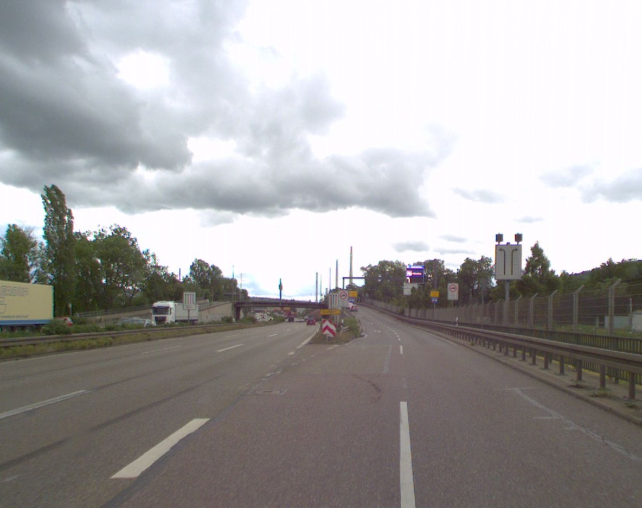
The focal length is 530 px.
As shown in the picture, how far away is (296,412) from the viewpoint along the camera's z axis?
26.7ft

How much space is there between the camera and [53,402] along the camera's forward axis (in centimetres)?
989

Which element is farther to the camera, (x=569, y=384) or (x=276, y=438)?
(x=569, y=384)

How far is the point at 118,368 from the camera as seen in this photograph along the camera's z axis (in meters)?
16.8

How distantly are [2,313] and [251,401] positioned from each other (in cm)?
3323

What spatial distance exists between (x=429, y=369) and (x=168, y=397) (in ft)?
24.0

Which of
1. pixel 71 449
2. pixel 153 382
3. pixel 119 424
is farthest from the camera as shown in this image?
pixel 153 382

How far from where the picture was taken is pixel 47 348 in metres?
24.4

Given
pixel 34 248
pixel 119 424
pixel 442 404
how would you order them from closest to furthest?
pixel 119 424, pixel 442 404, pixel 34 248

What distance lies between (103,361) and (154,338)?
17.0 m

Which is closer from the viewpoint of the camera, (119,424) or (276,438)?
(276,438)

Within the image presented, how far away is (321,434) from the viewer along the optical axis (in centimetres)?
660

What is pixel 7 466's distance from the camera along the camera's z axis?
18.2 feet

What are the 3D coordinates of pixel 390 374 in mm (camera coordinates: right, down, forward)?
(1851, 3060, 13221)

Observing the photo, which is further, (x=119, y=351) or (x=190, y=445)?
(x=119, y=351)

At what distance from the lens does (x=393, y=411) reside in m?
7.99

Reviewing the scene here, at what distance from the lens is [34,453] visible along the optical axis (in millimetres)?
6085

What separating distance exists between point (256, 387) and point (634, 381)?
7.21 meters

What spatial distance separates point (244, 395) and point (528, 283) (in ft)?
64.3

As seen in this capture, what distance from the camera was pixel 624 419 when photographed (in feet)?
23.0

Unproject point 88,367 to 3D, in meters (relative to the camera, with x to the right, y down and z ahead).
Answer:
(-7.30, 3.63, 17.27)

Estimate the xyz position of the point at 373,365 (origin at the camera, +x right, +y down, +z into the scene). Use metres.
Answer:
(1.69, 3.39, 15.81)

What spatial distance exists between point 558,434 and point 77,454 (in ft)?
18.7
